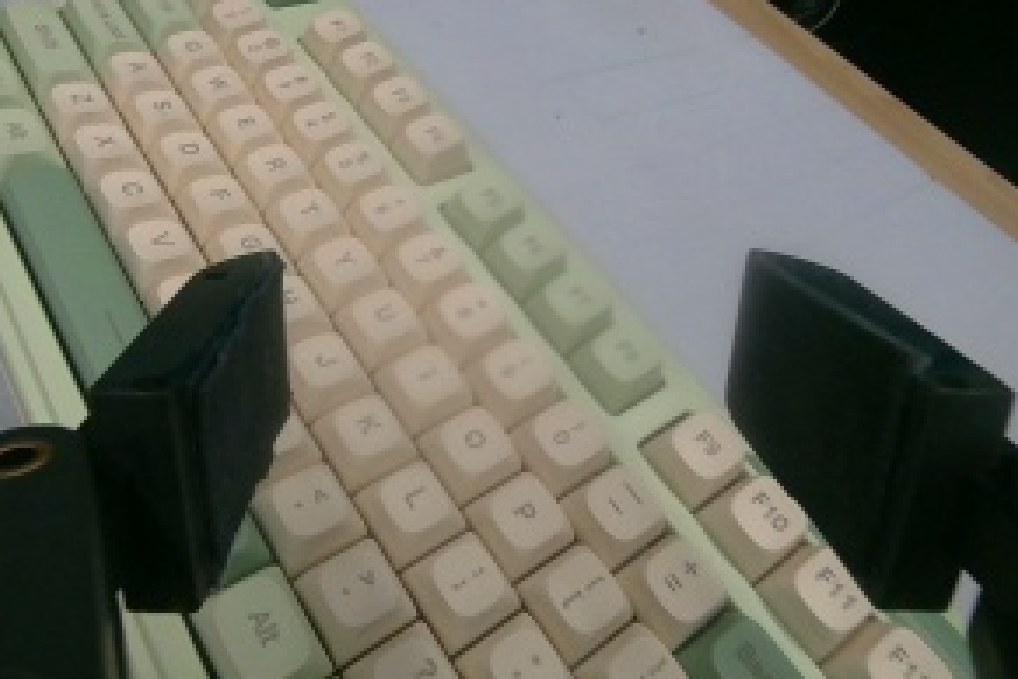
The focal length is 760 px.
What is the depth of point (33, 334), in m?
0.168
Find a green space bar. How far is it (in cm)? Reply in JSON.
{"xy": [99, 316], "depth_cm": 16.7}
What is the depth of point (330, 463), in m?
0.161
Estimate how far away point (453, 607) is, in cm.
14.3
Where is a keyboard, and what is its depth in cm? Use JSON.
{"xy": [526, 537], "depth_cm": 15.5}
